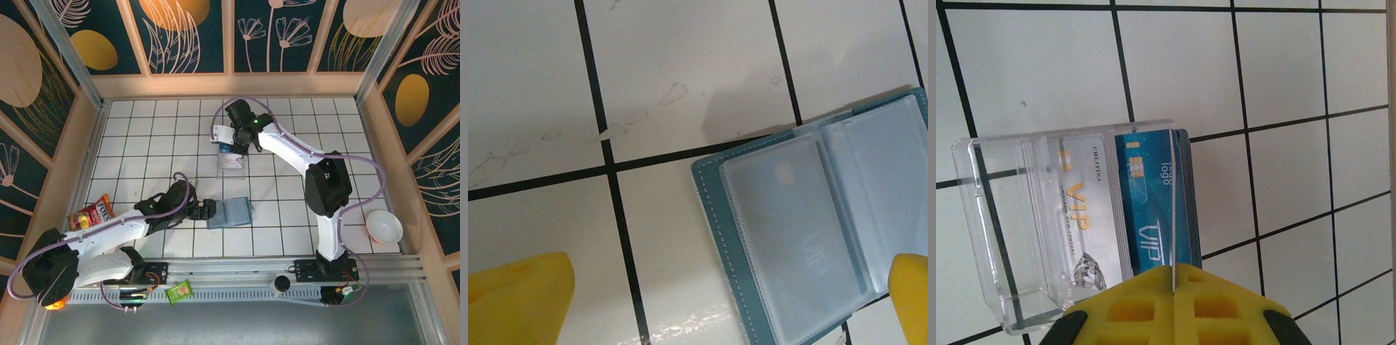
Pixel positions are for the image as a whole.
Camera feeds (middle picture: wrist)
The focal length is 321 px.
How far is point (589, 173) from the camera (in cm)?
13.7
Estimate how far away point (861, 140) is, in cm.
17.6
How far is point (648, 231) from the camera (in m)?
0.142
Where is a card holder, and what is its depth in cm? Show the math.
Position in the image: (832, 215)
Opposite edges: (807, 123), (866, 304)
Size in pixels = sqrt((866 - 807)^2 + (304 - 123)^2) = 190 px
Real size: about 10.0 cm
Distance from the camera = focal length * real size / size in pixels = 321 * 10.0 / 190 = 16.9 cm
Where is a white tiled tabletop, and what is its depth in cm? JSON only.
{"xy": [687, 37], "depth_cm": 15.9}
